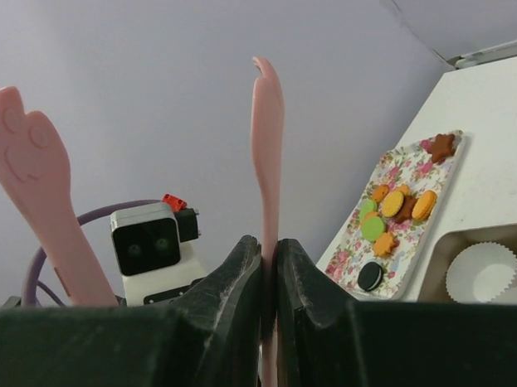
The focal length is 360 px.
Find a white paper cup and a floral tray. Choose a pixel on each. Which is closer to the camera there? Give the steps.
White paper cup: pixel (483, 269), depth ~ 40.5 cm
Floral tray: pixel (405, 166), depth ~ 66.9 cm
Compare the depths: 40.5 < 66.9
Closer: white paper cup
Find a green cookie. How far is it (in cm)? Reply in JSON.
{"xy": [373, 225], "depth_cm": 61.9}
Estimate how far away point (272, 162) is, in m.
0.14
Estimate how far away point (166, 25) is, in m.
0.66
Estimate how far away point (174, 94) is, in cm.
69.1
